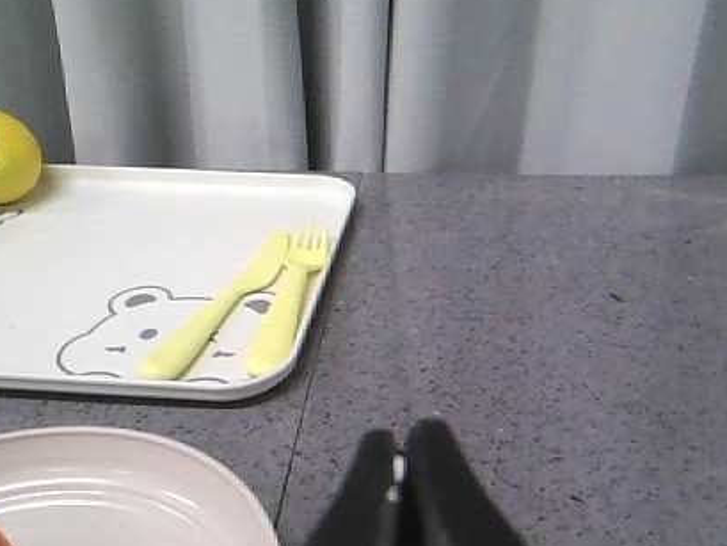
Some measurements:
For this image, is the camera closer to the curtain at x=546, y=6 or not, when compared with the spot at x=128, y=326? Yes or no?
no

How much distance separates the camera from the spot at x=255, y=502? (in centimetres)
About 33.2 centimetres.

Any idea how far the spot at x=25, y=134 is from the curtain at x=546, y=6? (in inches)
The distance is about 15.3 inches.

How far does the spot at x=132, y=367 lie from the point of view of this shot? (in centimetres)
Its depth is about 45.5 centimetres.

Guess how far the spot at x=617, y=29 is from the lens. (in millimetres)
The spot at x=617, y=29 sits about 640 millimetres away.

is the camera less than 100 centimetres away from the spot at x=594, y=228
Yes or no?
yes

